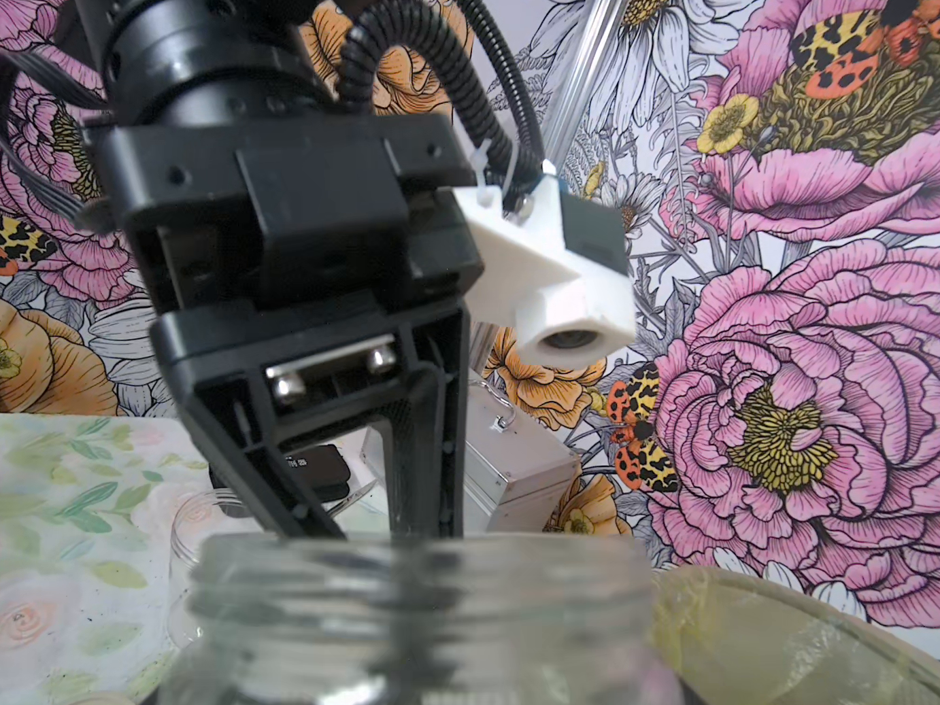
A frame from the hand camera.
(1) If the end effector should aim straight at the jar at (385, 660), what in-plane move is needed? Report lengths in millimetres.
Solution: Left by 5 millimetres, then up by 32 millimetres
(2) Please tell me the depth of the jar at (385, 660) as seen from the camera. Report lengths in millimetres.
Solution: ~61 millimetres
